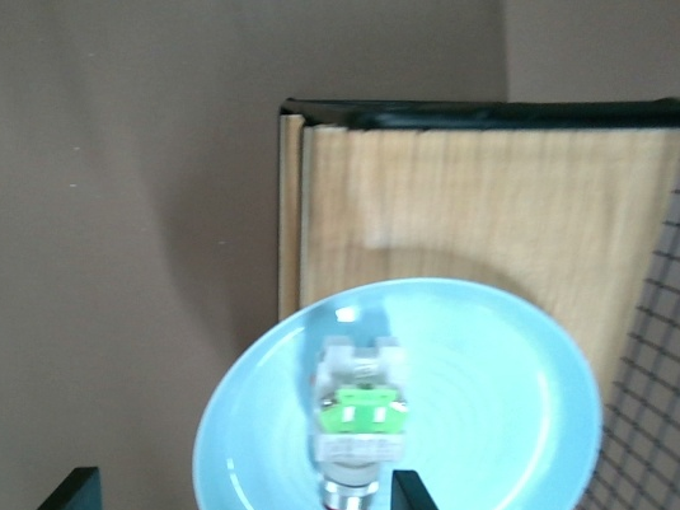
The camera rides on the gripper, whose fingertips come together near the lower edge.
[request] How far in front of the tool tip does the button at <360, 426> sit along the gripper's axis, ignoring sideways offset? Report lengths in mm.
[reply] The button at <360, 426> is 37 millimeters ahead.
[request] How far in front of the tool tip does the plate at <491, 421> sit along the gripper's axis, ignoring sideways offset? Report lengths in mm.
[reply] The plate at <491, 421> is 74 millimeters ahead.
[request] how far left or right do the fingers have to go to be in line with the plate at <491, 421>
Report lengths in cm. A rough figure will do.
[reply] 11 centimeters to the right, more or less.
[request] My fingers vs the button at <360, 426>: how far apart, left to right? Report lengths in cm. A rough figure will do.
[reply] Probably 4 centimeters to the right.
